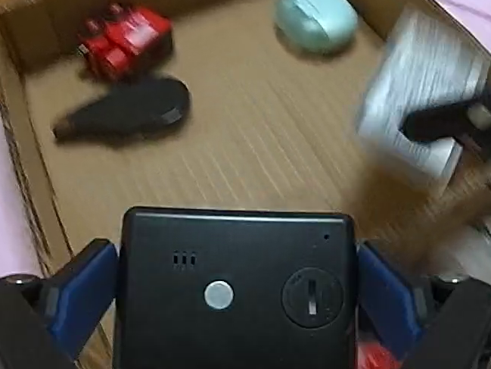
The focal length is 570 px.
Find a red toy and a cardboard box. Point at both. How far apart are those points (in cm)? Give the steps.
Red toy: at (125, 43), depth ≈ 35.1 cm
Cardboard box: at (268, 136), depth ≈ 33.7 cm
Offset across the image ≈ 10.7 cm
Depth offset = 35.1 − 33.7 = 1.4 cm
Straight-line distance = √(offset across the image² + depth offset²) = √(10.7² + 1.4²) = 10.8 cm
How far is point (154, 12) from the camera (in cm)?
39.7
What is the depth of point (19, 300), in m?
0.088
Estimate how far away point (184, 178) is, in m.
0.320
